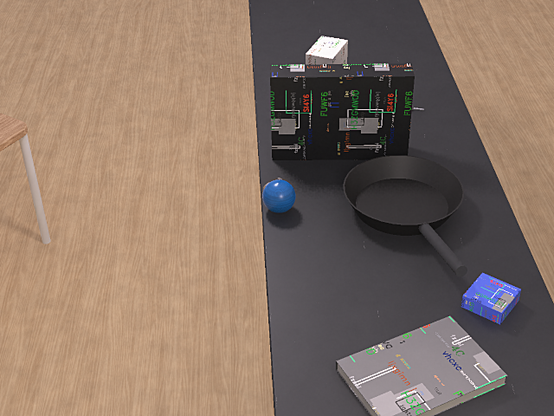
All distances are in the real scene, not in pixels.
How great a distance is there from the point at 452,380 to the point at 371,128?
2.167ft

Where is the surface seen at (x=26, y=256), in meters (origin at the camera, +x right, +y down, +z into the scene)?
(-0.838, 0.161, 2.917)

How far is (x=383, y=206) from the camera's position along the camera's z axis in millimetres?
1764

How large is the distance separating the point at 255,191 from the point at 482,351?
6.048 ft

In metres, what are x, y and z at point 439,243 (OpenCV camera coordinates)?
(0.295, 0.064, 1.583)

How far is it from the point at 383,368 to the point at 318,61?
811 mm

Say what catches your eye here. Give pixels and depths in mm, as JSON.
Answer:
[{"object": "box", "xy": [340, 111], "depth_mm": 1835}]

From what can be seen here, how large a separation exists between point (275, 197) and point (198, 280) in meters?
1.15

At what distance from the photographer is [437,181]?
1.81 meters

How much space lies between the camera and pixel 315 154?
1.90m

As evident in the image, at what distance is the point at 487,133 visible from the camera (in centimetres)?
348.2

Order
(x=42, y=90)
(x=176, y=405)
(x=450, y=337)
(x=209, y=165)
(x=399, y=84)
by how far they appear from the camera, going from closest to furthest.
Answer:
(x=450, y=337), (x=399, y=84), (x=176, y=405), (x=209, y=165), (x=42, y=90)

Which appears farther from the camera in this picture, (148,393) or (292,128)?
(148,393)

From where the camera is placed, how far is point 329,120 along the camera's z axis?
6.067 feet

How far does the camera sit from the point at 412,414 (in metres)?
1.32

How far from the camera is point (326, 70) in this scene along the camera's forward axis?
1808 mm

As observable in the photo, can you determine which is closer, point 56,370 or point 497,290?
point 497,290

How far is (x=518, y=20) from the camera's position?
4.31 metres
